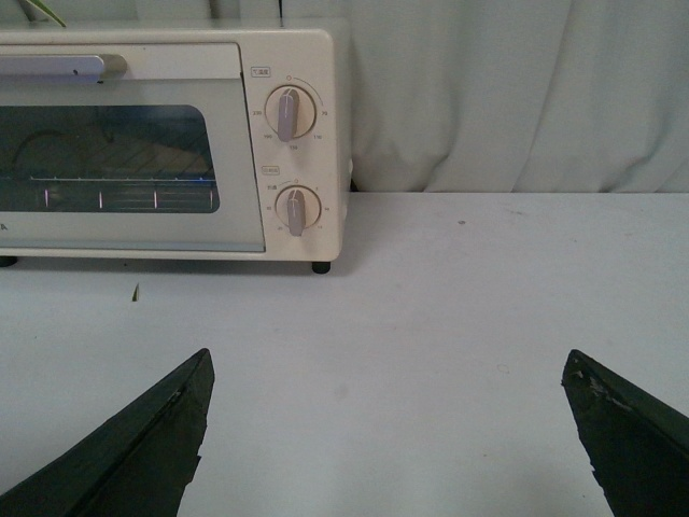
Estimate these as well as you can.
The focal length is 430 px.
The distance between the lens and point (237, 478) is 0.232 m.
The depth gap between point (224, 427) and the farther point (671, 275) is 0.147 m.
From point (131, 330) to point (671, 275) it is 0.489 m.
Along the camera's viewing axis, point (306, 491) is 0.226 m out.
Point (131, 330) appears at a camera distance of 0.338 m.
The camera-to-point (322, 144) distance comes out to 0.315 m.
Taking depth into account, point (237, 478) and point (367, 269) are 0.229 m apart.
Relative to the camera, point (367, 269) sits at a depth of 0.416 m.
